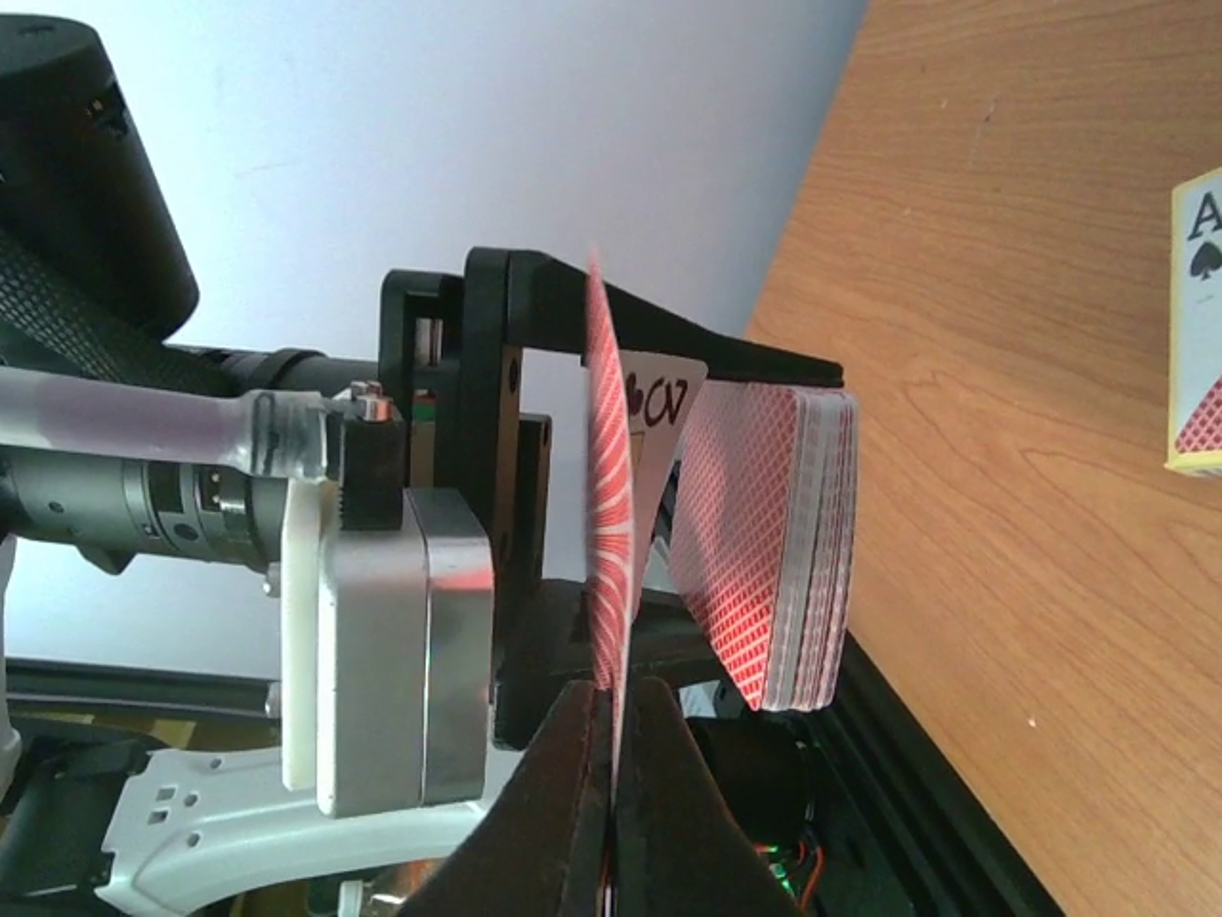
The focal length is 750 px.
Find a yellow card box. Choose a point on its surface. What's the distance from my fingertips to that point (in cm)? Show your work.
Where the fingertips would meet: pixel (620, 722), depth ≈ 9.5 cm
Yellow card box: pixel (1194, 419), depth ≈ 21.4 cm
Forward = object depth - fingertip depth = 21.4 - 9.5 = 11.9 cm
Right of the fingertips ≈ 16.7 cm
Down from the fingertips ≈ -4.5 cm
Distance = √(forward² + right² + down²) = √(11.9² + 16.7² + (-4.5)²) = 21.0 cm
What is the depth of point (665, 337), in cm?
16.0
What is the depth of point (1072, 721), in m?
0.254
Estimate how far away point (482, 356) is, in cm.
15.3
